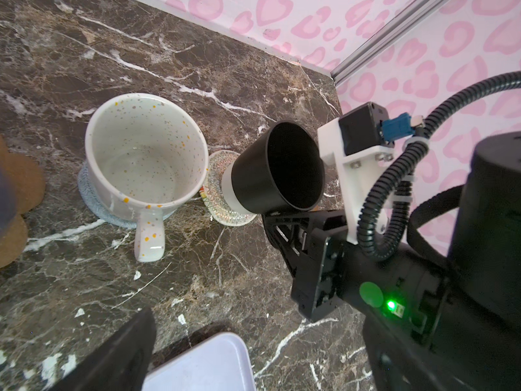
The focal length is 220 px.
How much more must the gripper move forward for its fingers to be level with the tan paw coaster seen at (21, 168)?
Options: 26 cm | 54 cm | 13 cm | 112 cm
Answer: 13 cm
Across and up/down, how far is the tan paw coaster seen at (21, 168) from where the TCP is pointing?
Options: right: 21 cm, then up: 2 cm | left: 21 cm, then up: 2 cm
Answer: left: 21 cm, then up: 2 cm
